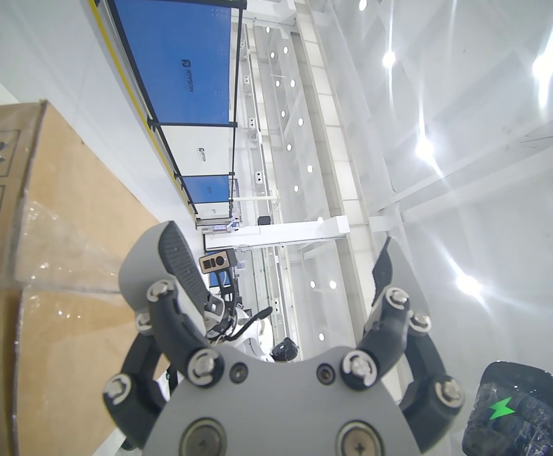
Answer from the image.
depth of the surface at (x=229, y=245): 612 cm
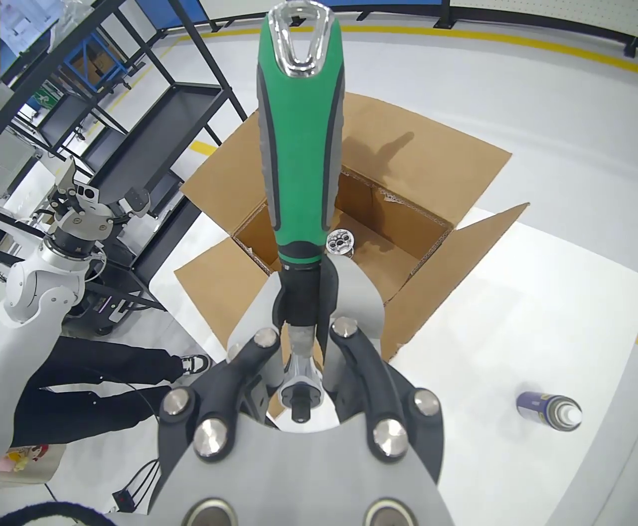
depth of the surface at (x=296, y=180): 9 cm
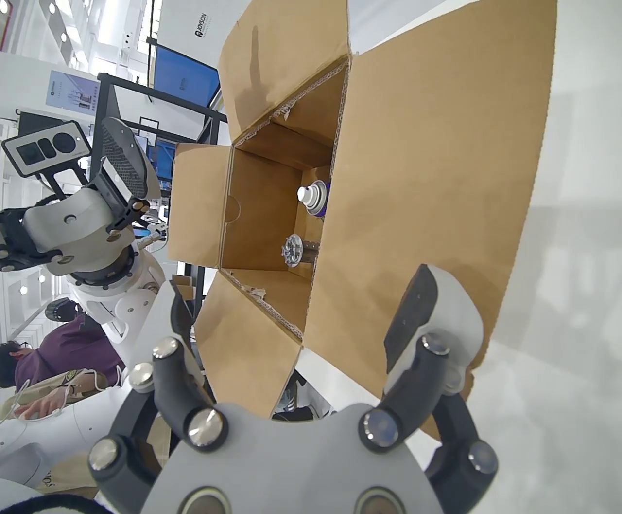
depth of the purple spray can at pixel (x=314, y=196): 28 cm
